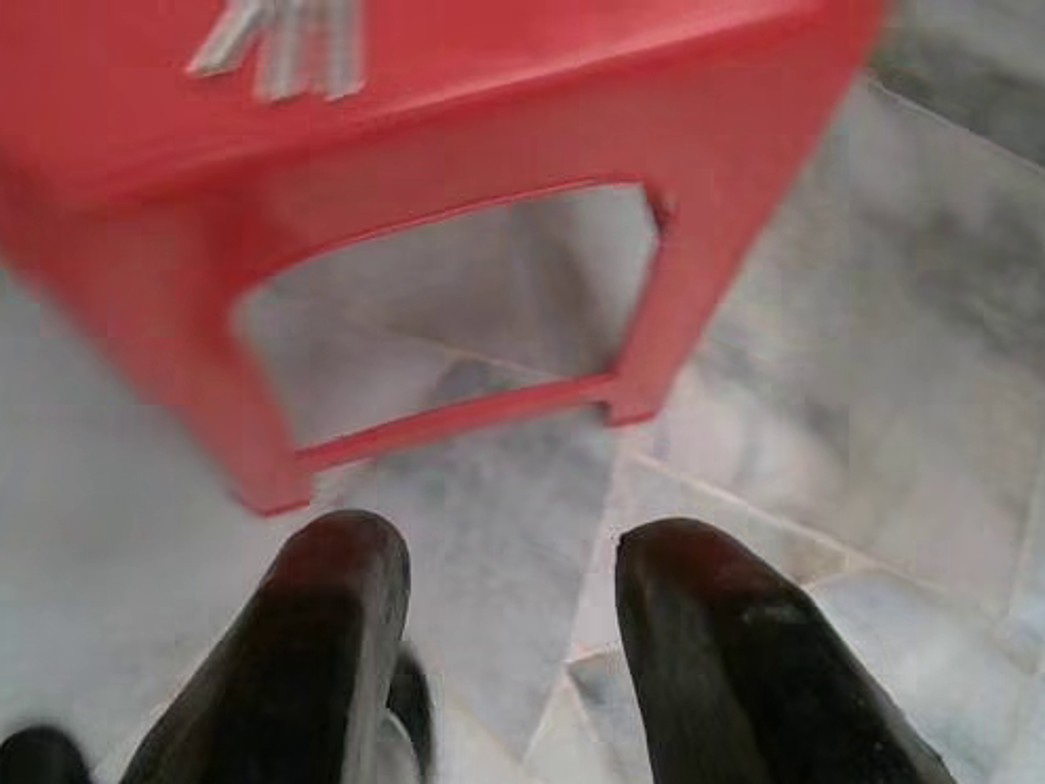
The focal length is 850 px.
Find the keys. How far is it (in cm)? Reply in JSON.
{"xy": [277, 32], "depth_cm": 20.6}
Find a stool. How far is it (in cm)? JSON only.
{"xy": [148, 129], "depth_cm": 20.6}
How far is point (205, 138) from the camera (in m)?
0.205
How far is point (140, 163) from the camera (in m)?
0.206
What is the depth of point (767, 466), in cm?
64.0
